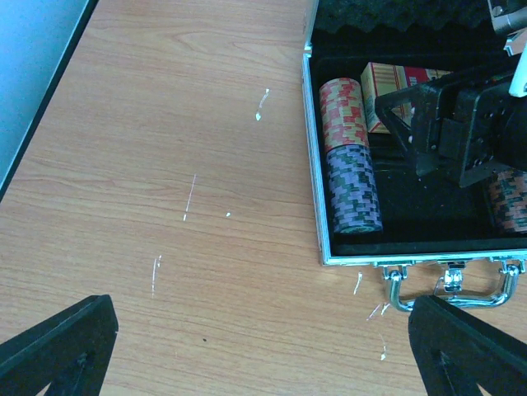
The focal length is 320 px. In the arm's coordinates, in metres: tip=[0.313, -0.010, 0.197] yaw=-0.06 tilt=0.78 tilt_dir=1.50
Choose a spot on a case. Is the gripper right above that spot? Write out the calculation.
Case: at (438, 222)
Where the gripper would land: (261, 316)
Error right in the picture ≈ 0.160 m
Error up in the picture ≈ 0.079 m
Picture right, in the arm's axes = (cos(yaw), sin(yaw)) = (cos(-0.06), sin(-0.06)) = (0.998, -0.060)
Picture up, in the arm's axes = (-sin(yaw), cos(yaw)) = (0.060, 0.998)
Move = error right × picture right + error up × picture up = 0.160 × (0.998, -0.060) + 0.079 × (0.060, 0.998) = (0.164, 0.069) m
Goal = tip + move = (0.313, -0.010) + (0.164, 0.069) = (0.477, 0.059) m
Length of the move = √(0.164² + 0.069²) = 0.178 m
Lined up (within 0.02 m)? 0.178 ≥ 0.02, so no
